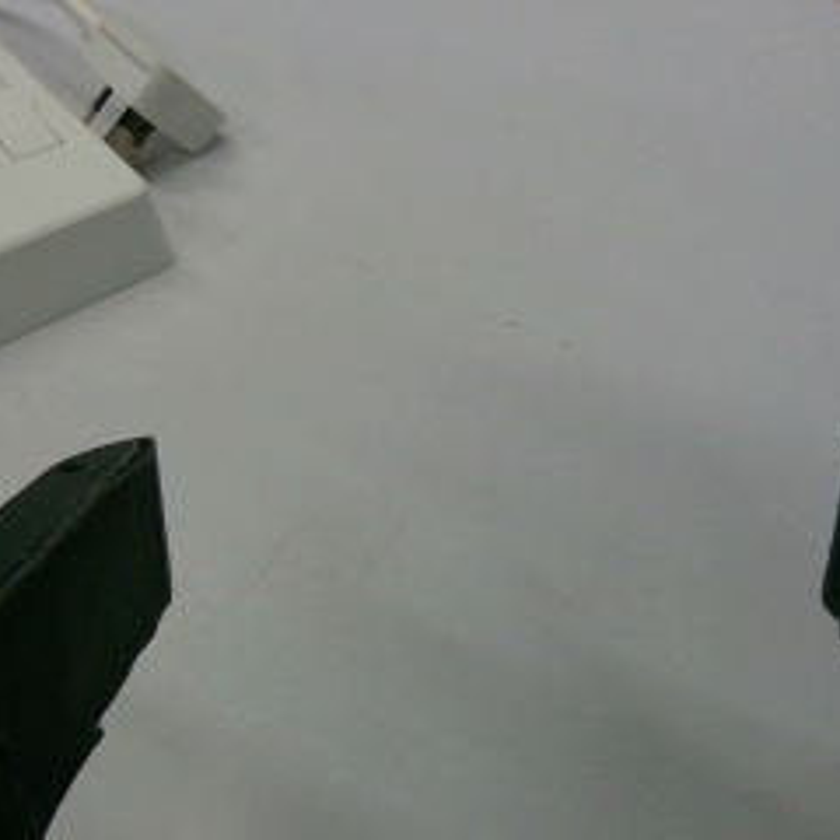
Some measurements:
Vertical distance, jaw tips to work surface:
1.5 in
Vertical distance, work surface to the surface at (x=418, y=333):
0.0 in
